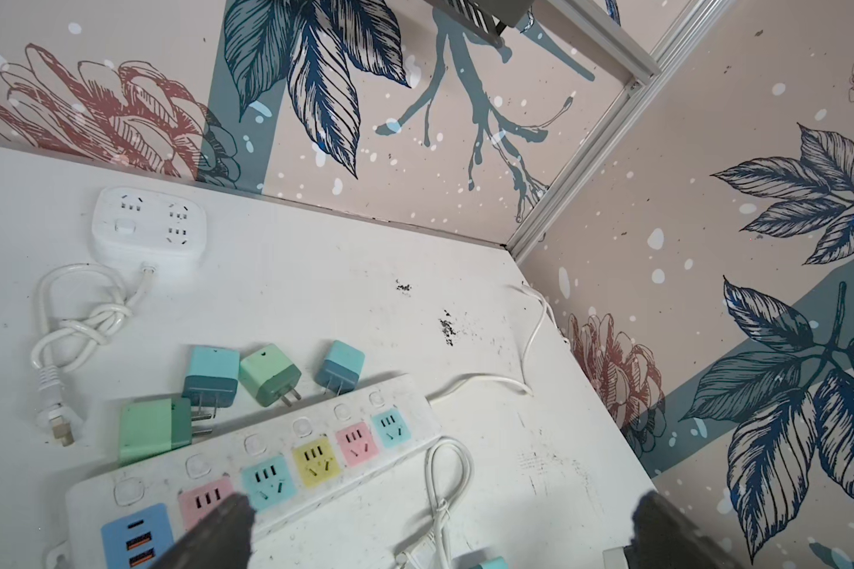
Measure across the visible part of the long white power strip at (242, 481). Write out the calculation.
Physical span: about 8.0 cm
Edges: (221, 435), (267, 534)
Span in the image = sqrt((267 - 221)^2 + (534 - 435)^2) = 109 px
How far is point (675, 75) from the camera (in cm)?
69.6
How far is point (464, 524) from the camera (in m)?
0.412
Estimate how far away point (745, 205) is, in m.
0.586
